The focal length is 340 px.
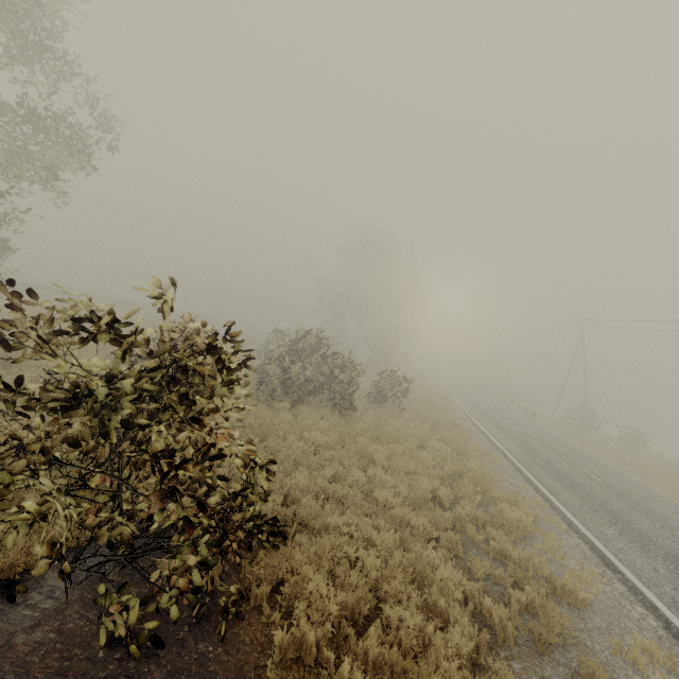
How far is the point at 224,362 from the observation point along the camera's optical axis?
12.9 ft

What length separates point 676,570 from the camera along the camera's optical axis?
7.97 metres

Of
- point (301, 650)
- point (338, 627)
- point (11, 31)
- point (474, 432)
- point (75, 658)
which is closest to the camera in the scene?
point (75, 658)

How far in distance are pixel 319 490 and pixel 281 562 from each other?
108 inches

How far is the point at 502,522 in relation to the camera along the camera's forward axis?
8.23 m

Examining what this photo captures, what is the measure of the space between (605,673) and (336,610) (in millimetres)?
3900

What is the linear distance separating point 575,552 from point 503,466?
603cm

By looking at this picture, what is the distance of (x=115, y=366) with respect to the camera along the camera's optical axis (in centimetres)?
330

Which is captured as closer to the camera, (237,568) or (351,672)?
(351,672)

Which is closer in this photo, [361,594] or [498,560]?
[361,594]

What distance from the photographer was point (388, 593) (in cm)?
483

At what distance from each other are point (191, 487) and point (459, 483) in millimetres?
8372

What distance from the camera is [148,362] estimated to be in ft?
9.01

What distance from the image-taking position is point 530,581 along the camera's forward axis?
5.89 meters

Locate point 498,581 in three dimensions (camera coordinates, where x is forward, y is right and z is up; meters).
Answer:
(6.18, 2.89, -4.41)

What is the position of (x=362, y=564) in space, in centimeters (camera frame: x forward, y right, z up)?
(540, 36, -359)

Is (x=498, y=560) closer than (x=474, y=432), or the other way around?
(x=498, y=560)

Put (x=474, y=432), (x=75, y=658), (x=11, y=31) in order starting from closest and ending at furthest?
1. (x=75, y=658)
2. (x=11, y=31)
3. (x=474, y=432)

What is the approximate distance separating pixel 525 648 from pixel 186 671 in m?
4.53
